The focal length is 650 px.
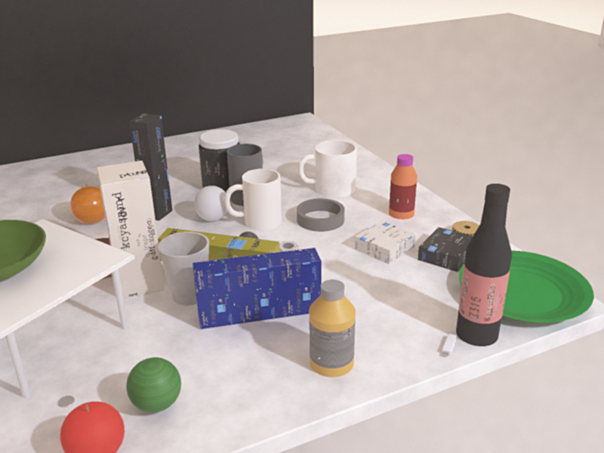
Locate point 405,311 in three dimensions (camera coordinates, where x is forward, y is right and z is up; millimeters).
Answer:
(993, 157, -129)

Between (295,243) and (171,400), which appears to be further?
(295,243)

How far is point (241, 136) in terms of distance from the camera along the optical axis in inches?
65.03

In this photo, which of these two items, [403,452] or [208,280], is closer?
[208,280]

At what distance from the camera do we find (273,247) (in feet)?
3.529

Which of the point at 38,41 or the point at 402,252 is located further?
the point at 38,41

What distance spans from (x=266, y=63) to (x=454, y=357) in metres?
1.035

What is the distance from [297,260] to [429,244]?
279 millimetres

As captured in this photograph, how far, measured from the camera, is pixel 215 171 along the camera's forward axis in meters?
1.328

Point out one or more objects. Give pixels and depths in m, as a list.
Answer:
- box [152, 159]: 1.200 m
- bottle [332, 331]: 0.830 m
- cup [183, 265]: 0.966 m
- plate [543, 289]: 1.032 m

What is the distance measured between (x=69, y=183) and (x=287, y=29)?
670mm

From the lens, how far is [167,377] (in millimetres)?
788

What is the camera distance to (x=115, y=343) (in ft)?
3.061

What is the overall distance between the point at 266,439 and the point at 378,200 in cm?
65.9

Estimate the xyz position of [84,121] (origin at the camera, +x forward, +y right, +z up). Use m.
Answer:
(1.546, -0.515, 0.247)

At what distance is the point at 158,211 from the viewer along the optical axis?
1247mm

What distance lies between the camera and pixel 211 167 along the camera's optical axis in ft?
4.351

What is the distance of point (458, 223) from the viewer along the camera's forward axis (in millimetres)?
1197
